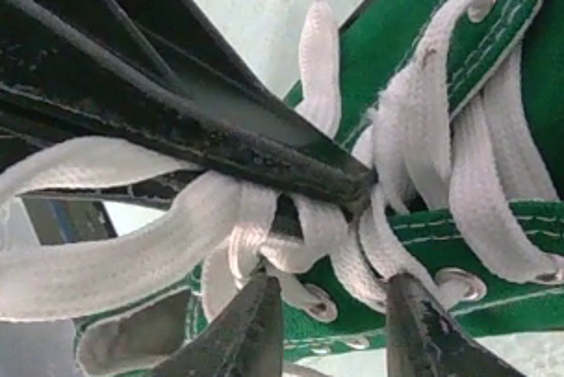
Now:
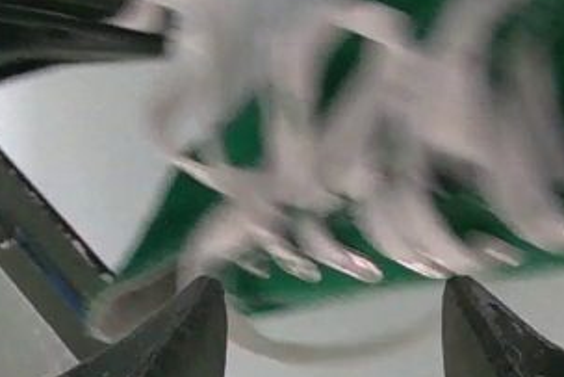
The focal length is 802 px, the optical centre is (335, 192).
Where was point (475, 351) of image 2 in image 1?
on the gripper
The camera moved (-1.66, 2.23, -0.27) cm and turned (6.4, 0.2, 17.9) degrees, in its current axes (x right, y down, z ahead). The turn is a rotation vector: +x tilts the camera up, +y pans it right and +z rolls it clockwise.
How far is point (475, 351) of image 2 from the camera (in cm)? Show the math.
Same point in image 1: it moves with the camera, so can't triangulate
Estimated depth ~ 10.9 cm
